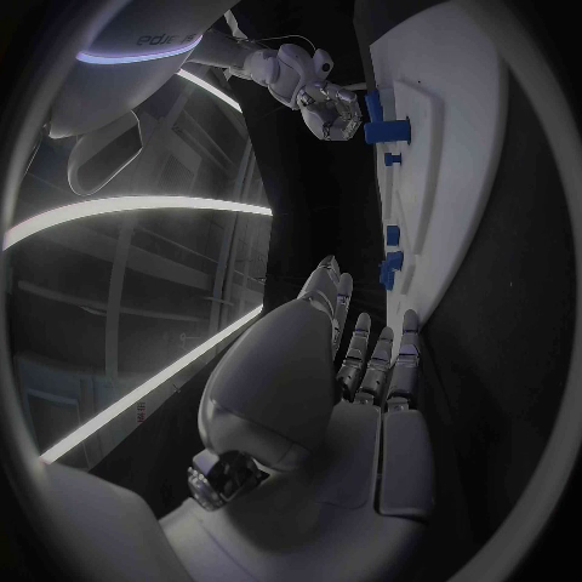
which farther the spot at pixel (273,186) vs the spot at pixel (211,228) ... The spot at pixel (211,228)
distance to the spot at pixel (199,129) minus distance to the spot at pixel (155,237) ... 0.32 m
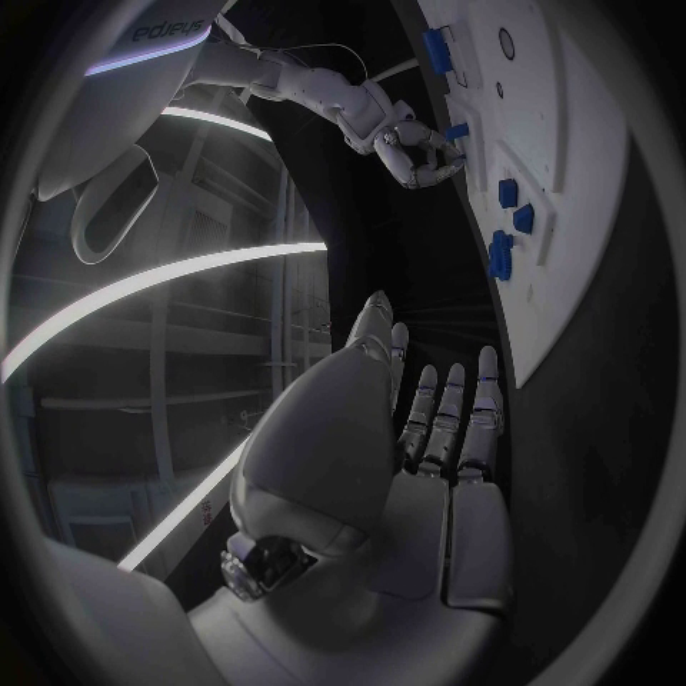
which farther the spot at pixel (376,196) vs the spot at pixel (500,259) ... The spot at pixel (376,196)
distance to the spot at pixel (337,205) minus distance to the spot at pixel (478,183) ... 1.23 m
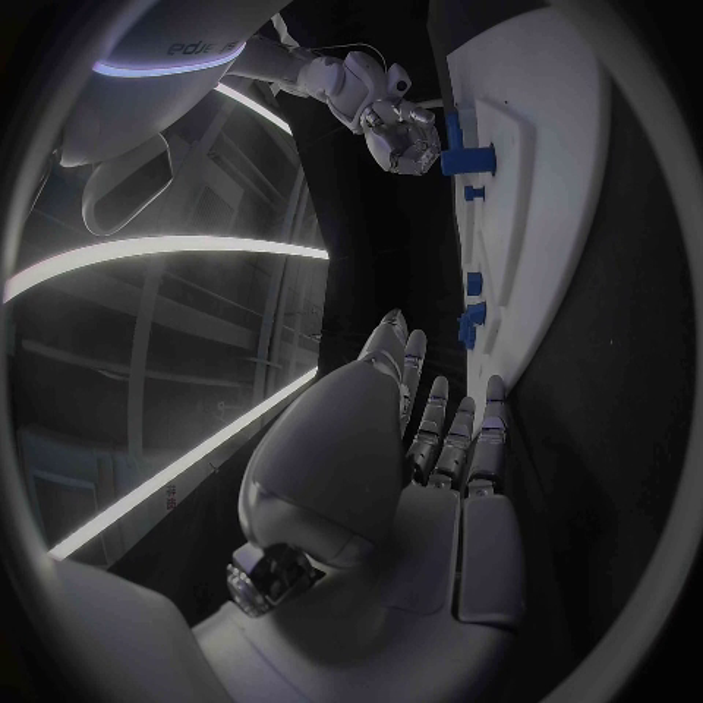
which farther the spot at pixel (218,355) vs the spot at pixel (320,150) ... The spot at pixel (218,355)
distance to the spot at pixel (481,276) minus distance to the spot at pixel (507,312) ... 0.05 m
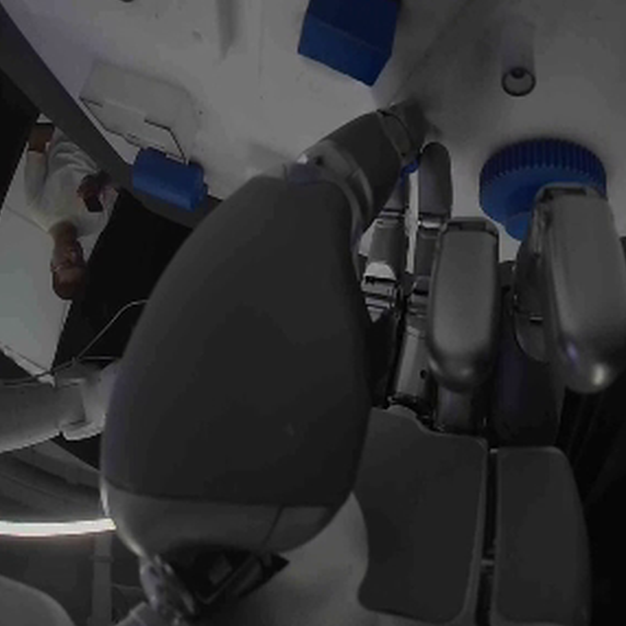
which farther the spot at pixel (462,101) vs the spot at pixel (165,187) ... The spot at pixel (165,187)
distance to the spot at pixel (110,75) minus distance to the spot at pixel (434,112) ... 0.03 m
